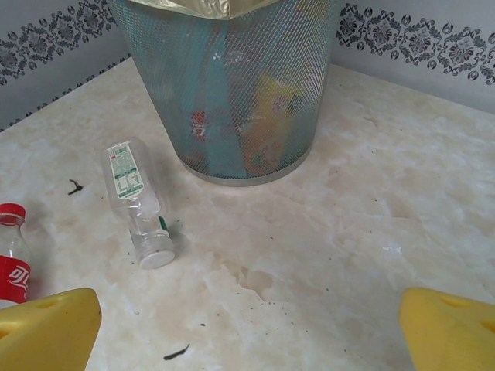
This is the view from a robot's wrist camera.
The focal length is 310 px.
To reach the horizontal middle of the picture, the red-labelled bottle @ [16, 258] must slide right.
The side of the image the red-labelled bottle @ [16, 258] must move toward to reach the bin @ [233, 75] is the right.
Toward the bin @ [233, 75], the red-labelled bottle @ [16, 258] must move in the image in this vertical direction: up.
